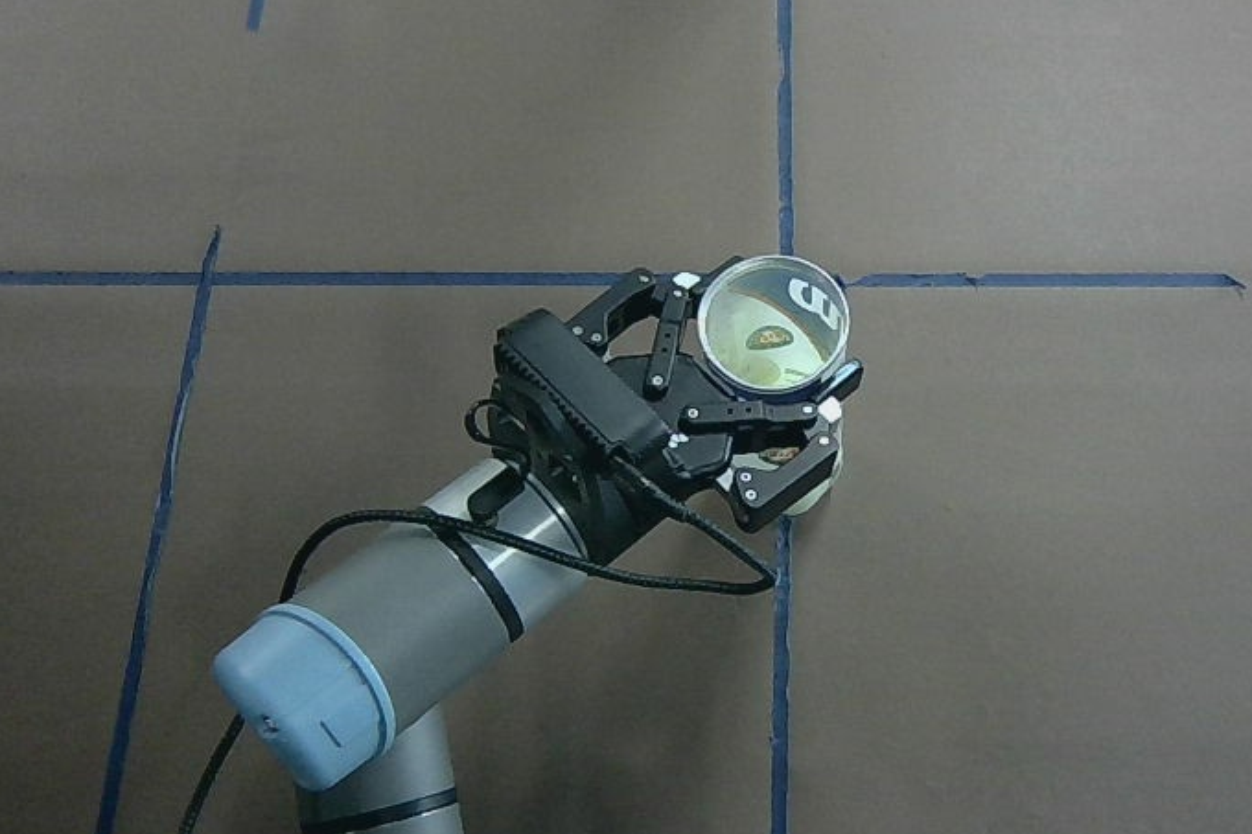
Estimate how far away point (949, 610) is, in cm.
81.8
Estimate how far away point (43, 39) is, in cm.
96.7
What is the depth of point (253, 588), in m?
0.817
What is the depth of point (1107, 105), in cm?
94.6
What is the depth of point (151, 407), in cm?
85.8
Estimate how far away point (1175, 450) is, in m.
0.856
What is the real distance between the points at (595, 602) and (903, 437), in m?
0.227
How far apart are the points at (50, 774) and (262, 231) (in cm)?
37.7
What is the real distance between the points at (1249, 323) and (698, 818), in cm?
49.6
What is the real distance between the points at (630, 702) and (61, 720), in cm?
34.8
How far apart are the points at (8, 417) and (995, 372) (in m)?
0.659
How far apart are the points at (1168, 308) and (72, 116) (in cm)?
80.0
